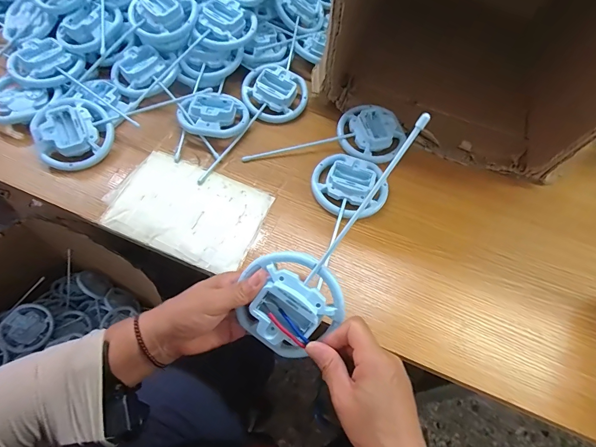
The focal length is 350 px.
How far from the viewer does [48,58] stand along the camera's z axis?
0.539 metres

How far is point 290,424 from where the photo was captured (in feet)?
3.318

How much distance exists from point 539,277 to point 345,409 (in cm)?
33.4

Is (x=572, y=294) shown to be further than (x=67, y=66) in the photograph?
No

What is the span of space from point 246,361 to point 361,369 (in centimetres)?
30.0

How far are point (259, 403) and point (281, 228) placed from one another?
78.2cm

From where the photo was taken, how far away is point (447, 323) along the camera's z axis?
0.411 m

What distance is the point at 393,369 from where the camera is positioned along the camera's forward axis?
281 millimetres

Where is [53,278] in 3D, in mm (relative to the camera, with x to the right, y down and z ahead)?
(-667, 151, 931)

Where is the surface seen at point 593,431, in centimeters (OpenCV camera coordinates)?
(29.5, 20.8, 36.2)

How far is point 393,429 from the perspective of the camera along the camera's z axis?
0.259 m

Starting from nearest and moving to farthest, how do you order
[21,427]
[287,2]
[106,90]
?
[21,427]
[106,90]
[287,2]

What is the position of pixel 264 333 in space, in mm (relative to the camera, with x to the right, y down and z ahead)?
(-32, 102, 324)

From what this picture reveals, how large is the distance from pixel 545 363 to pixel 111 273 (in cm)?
107.3

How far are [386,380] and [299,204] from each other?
0.877 ft

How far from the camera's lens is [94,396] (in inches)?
12.07

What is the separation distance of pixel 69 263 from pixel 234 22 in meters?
0.784

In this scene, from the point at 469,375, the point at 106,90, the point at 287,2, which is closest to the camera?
the point at 469,375

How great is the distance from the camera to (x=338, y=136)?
1.774 ft

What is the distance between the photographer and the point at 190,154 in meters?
0.514

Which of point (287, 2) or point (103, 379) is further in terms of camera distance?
point (287, 2)

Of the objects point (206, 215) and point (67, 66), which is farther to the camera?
point (67, 66)

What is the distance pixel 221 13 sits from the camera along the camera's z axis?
545mm
